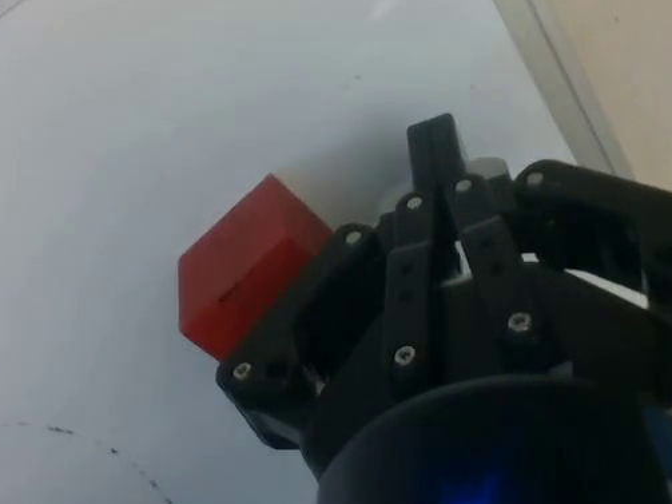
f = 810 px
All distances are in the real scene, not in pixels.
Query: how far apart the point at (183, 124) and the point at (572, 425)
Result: approx. 0.202 meters
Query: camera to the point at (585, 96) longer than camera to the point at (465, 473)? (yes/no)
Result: yes
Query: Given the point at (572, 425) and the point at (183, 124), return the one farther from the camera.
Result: the point at (183, 124)
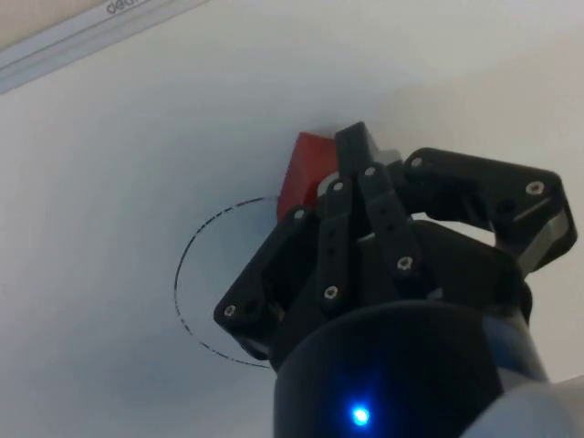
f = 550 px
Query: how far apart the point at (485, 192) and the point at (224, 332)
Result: approx. 0.244 meters
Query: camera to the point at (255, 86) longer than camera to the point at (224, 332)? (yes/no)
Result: no
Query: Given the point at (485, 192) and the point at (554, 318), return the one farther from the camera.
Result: the point at (554, 318)
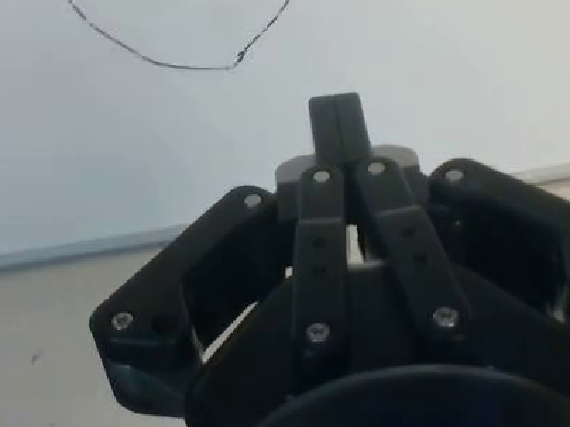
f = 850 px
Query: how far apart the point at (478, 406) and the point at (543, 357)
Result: approx. 0.025 meters
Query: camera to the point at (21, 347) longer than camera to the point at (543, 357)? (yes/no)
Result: yes
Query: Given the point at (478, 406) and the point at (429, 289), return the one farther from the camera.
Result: the point at (429, 289)
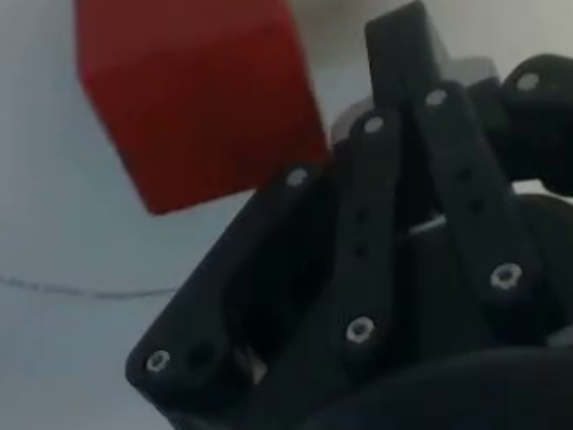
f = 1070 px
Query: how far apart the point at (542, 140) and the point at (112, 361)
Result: approx. 0.242 meters
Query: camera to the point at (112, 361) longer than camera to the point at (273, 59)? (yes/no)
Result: yes
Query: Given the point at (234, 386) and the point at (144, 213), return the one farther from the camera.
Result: the point at (144, 213)
